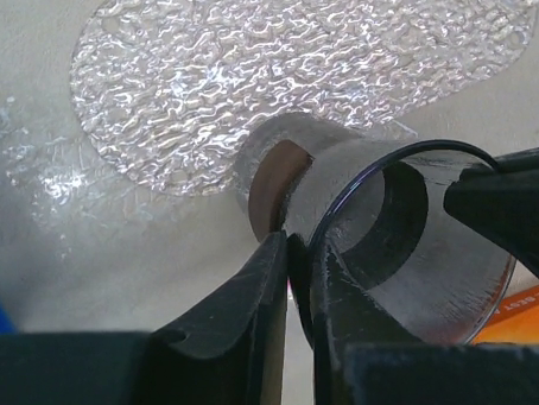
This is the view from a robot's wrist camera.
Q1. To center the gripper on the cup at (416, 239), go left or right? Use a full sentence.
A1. The side of the gripper that the cup at (416, 239) is on is the right.

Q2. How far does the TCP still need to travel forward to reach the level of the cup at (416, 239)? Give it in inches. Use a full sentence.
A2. The axial distance from the jaws to the cup at (416, 239) is 1.1 inches.

